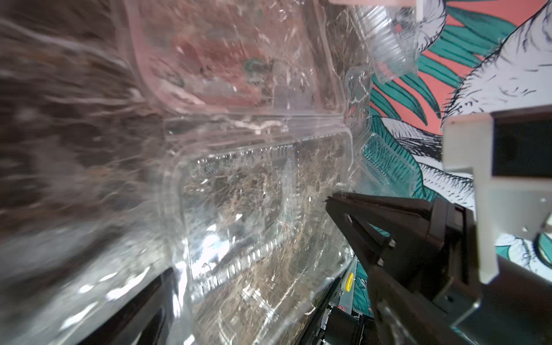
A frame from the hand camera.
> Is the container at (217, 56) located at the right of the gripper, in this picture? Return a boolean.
False
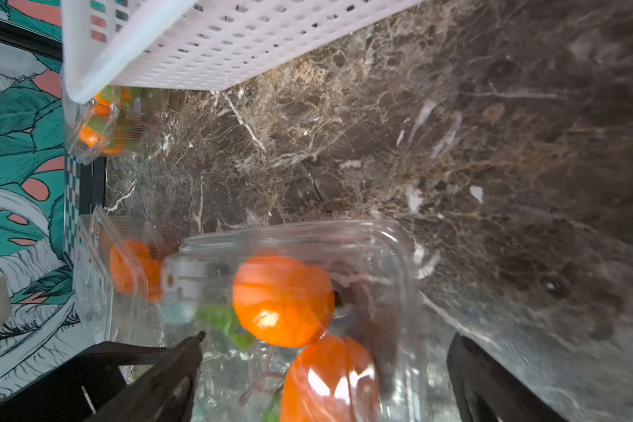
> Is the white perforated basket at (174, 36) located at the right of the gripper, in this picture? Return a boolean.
False
